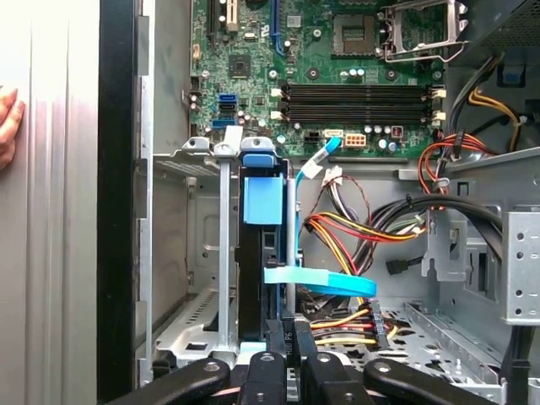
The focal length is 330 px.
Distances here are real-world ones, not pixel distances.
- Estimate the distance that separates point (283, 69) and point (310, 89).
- 1.3 inches
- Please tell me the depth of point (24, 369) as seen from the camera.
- 13.9 inches
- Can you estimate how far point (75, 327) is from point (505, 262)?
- 15.4 inches
